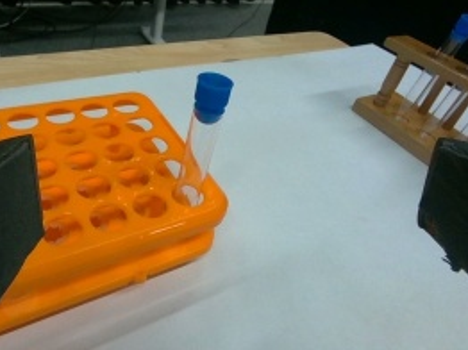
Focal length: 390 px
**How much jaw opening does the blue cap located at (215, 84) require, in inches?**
About 0.6 in.

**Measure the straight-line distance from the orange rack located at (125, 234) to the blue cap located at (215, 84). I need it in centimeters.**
8.2 cm or so.

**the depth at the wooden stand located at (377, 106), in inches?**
I'd say 15.9 in.

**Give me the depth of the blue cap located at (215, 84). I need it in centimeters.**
I'd estimate 17.1 cm.

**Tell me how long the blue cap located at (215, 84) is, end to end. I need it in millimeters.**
Roughly 23 mm.

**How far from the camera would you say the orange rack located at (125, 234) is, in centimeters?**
18.3 cm or so.

